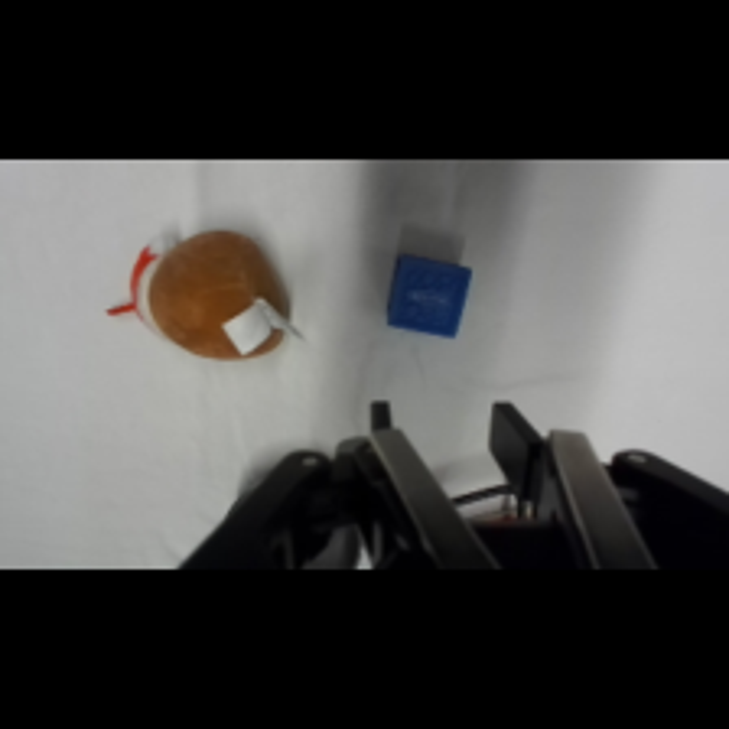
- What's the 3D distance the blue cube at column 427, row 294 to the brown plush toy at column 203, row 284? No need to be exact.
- ~7 inches
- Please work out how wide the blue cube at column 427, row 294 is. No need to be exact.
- ~2 inches
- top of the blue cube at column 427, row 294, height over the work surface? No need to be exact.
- ~2 inches
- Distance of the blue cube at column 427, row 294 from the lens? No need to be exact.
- ~12 inches
